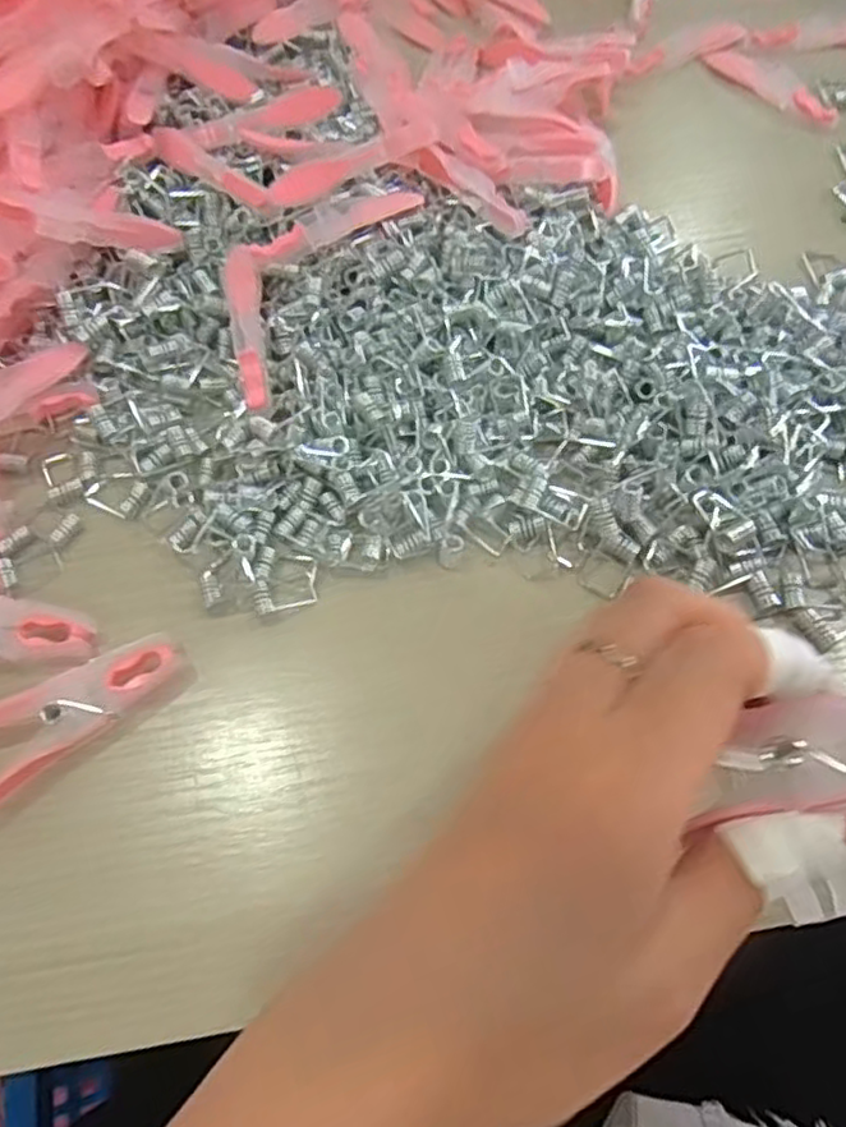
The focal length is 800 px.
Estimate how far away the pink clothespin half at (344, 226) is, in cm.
33.0
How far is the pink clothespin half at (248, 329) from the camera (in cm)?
32.1
